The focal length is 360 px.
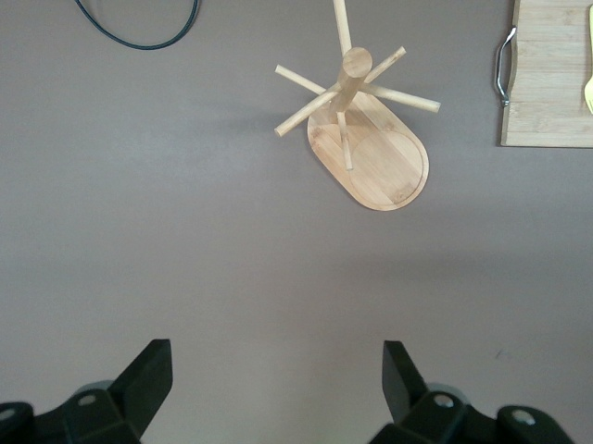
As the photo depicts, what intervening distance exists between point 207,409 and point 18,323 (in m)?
0.375

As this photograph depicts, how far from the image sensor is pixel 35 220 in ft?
2.016

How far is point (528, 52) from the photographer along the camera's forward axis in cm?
53.9

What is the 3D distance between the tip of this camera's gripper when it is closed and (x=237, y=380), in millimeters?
540

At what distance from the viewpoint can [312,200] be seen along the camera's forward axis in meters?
0.597

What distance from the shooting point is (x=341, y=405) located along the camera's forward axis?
2.128 feet

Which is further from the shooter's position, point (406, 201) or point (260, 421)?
point (260, 421)

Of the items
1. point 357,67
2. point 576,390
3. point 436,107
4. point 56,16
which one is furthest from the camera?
point 576,390

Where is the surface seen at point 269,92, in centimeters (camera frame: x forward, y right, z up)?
(57.5, -4.9, 21.4)

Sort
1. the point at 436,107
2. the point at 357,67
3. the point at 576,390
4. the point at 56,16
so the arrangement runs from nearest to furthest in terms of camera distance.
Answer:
the point at 357,67, the point at 436,107, the point at 56,16, the point at 576,390

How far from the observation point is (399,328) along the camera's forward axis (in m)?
0.624

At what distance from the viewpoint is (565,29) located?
1.749 feet

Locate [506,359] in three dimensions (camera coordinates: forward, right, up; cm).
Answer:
(62.7, 36.4, -23.5)

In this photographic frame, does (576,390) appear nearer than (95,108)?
No

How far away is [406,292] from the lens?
0.615 m

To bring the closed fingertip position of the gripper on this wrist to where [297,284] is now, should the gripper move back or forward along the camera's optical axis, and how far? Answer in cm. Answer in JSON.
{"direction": "forward", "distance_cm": 45.4}

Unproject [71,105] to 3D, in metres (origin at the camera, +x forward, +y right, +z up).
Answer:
(0.585, -0.375, 0.198)

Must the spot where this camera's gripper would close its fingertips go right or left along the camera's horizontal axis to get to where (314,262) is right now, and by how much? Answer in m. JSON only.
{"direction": "right", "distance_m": 0.036}

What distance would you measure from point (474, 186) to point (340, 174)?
22.2 centimetres

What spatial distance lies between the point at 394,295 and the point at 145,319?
44.0 centimetres

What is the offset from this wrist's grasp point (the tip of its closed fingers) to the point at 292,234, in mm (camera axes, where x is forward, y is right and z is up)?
(442, -2, 48)

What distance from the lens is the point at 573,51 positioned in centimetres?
53.7

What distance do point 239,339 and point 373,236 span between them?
0.297 meters

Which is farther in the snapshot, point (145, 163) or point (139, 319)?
point (139, 319)

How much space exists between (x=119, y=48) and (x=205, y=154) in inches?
8.49

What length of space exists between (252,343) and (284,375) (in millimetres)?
83

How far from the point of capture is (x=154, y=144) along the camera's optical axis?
1.940 ft
